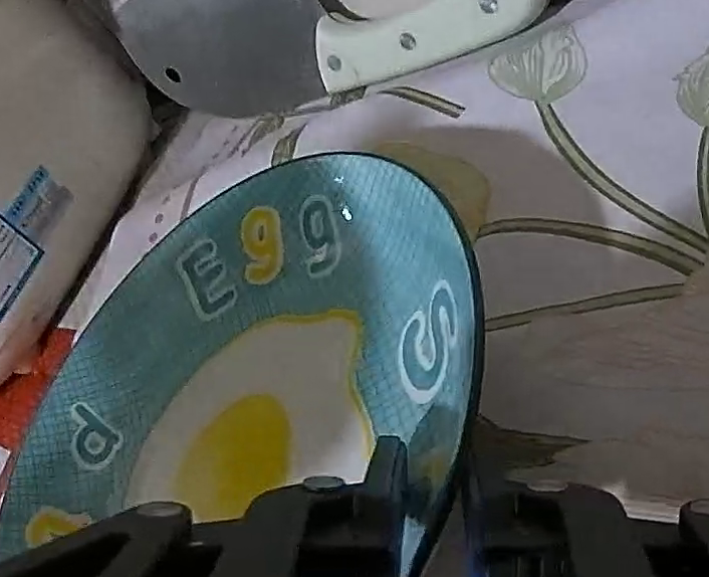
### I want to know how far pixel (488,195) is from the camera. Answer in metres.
About 0.222 m.

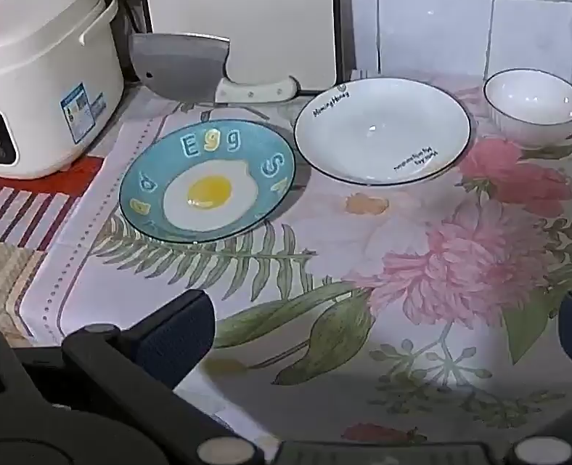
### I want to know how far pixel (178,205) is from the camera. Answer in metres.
About 0.603 m.

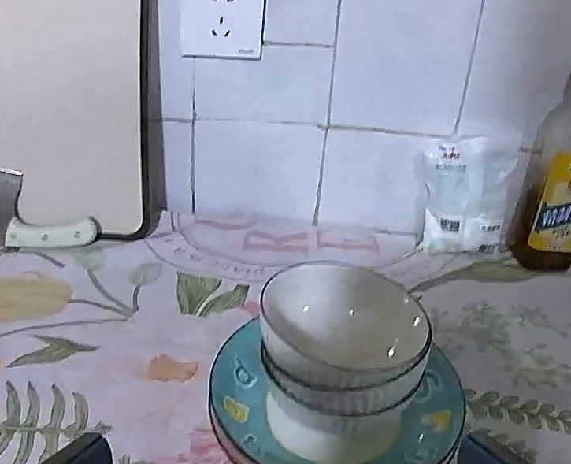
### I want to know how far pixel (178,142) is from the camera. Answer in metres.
About 0.679 m.

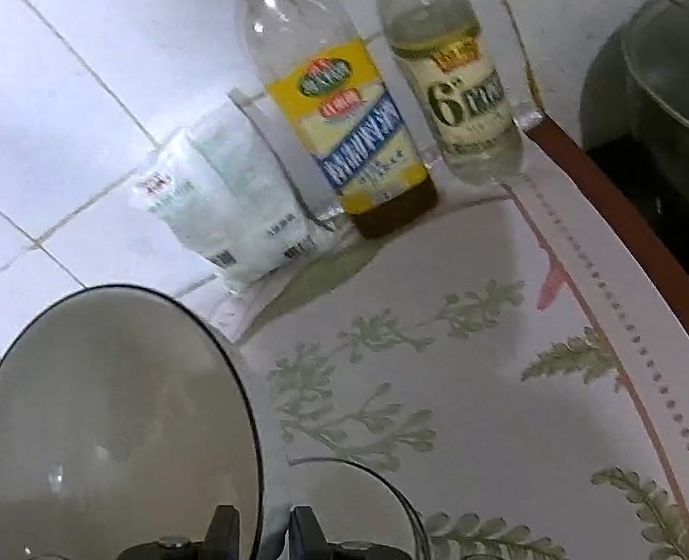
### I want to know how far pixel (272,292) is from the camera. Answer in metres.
About 0.485 m.

